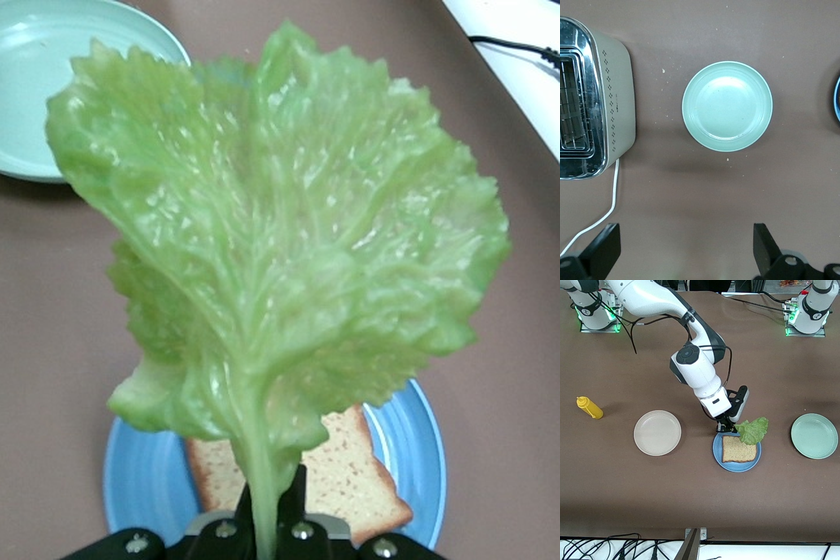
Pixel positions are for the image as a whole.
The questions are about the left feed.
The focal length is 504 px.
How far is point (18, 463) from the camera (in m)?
0.297
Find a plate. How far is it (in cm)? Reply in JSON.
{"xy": [146, 486], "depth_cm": 29.0}
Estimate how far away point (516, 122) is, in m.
0.507
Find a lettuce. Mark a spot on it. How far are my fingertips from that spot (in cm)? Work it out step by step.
Where the fingertips would meet: pixel (280, 495), depth ≈ 16.4 cm
Lettuce: pixel (284, 234), depth ≈ 11.8 cm
Forward = object depth - fingertip depth = 11.8 - 16.4 = -4.6 cm
Right of the fingertips ≈ 0.4 cm
Down from the fingertips ≈ -7.8 cm
Total distance = √(forward² + right² + down²) = √((-4.6)² + 0.4² + (-7.8)²) = 9.1 cm
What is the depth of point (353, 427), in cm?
31.4
